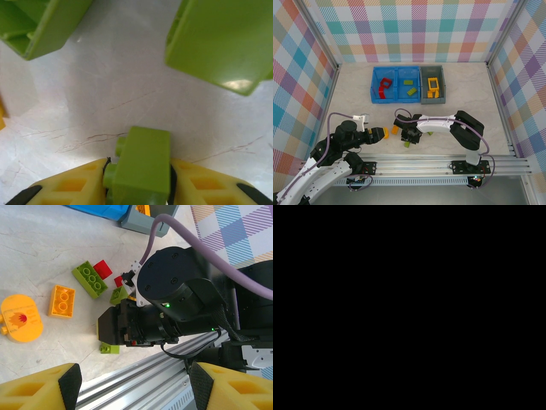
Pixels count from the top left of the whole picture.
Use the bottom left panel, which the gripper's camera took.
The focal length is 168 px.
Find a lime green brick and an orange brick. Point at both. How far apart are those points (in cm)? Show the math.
Lime green brick: pixel (89, 279), depth ≈ 30.2 cm
Orange brick: pixel (62, 300), depth ≈ 26.1 cm
Difference in the image plane ≈ 5.2 cm
Depth difference = 30.2 − 26.1 = 4.1 cm
Distance = √(difference in the image plane² + depth difference²) = √(5.2² + 4.1²) = 6.6 cm
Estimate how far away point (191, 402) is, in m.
0.455
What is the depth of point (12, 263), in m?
0.245
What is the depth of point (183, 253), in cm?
14.5
